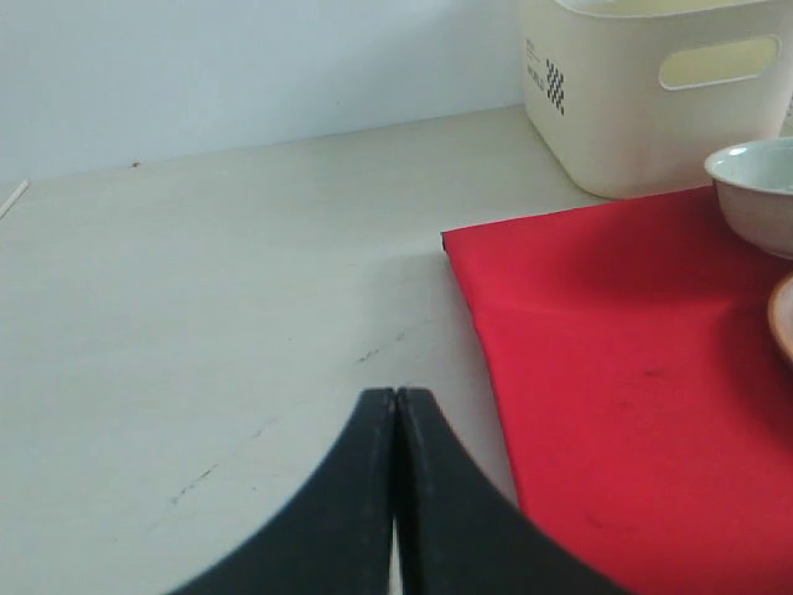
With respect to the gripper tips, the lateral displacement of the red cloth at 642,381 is 12.7 centimeters right.
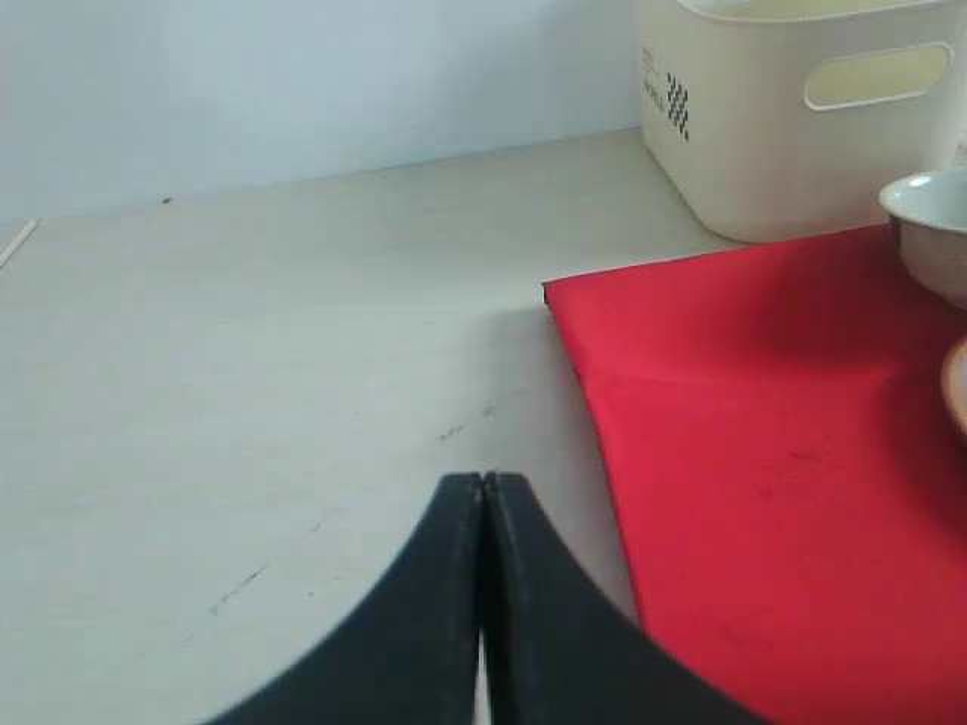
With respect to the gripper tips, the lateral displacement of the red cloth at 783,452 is 12.9 centimeters right.
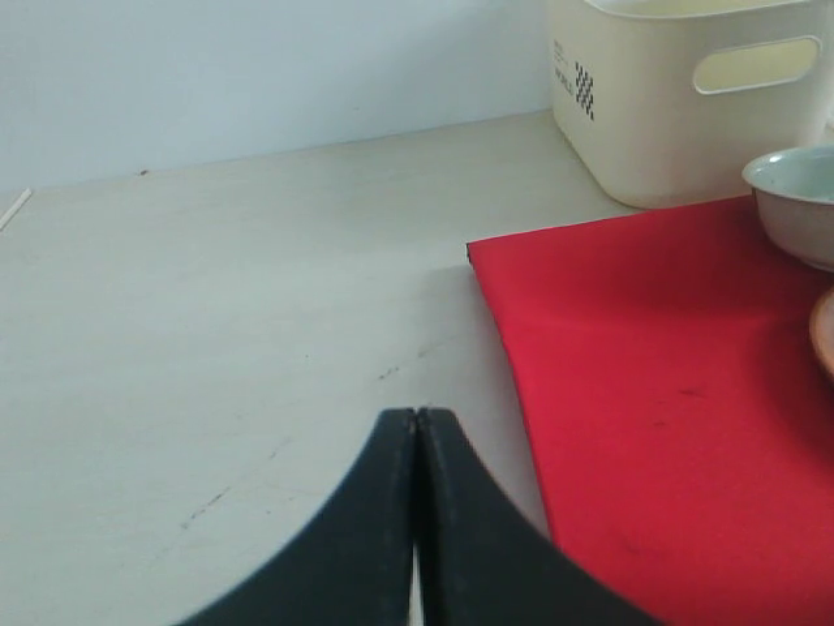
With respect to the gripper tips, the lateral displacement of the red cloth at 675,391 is 12.9 centimeters right.
